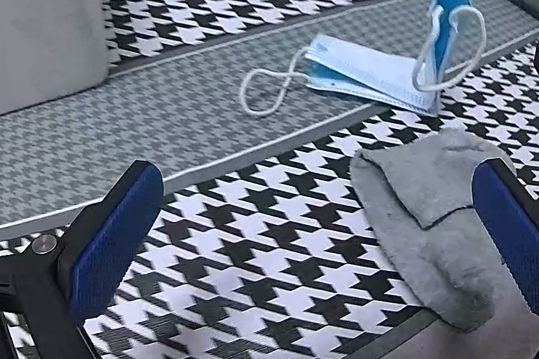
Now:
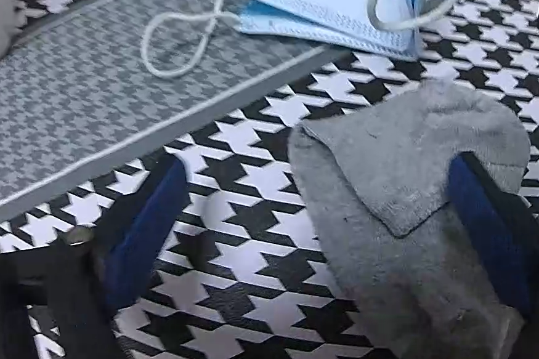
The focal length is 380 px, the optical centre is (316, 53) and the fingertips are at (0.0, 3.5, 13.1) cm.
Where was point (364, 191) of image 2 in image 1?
[403, 196]
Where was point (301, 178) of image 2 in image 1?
[359, 188]
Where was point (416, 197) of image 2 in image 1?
[438, 201]
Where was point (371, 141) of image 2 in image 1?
[407, 165]
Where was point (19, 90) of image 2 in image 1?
[121, 113]
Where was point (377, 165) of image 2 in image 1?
[412, 179]
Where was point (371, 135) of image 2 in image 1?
[407, 161]
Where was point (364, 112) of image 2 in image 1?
[401, 147]
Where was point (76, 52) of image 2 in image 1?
[172, 89]
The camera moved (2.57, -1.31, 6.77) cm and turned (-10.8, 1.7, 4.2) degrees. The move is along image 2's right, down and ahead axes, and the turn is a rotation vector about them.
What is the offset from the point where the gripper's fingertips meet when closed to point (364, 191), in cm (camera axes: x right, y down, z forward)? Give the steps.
Match in image 1: (403, 196)
Lens distortion: too large to triangulate
Depth by eye ~ 12.2 cm
Right of the camera ~ 1.6 cm
Down from the camera ~ 4.7 cm
From the fingertips = (right, down, depth) - fingertips = (1.6, 4.7, 12.2) - (0.0, 3.5, 13.1) = (1.6, 1.2, -0.9) cm
Between the fingers? yes
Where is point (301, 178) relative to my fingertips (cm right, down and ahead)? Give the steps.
Match in image 1: (359, 188)
Lens distortion: small
Without the rotation = (359, 188) rotated by (10.8, -1.7, -4.2) degrees = (353, 108)
Shift in y = 108 - 178 = -70 px
Pixels from centre = 108 - 53 = 55 px
Depth = (focal length * move down - pixels from centre * move ahead) / shift = (380 * (-1.31) - 55 * 6.77) / (-70) = (-497.8 - 372.35) / (-70) = -870.15 / (-70) = 12.4 cm
Right of the camera ~ -0.5 cm
Down from the camera ~ 4.3 cm
From the fingertips = (right, down, depth) - fingertips = (-0.5, 4.3, 12.4) - (0.0, 3.5, 13.1) = (-0.5, 0.8, -0.7) cm
Between the fingers? yes
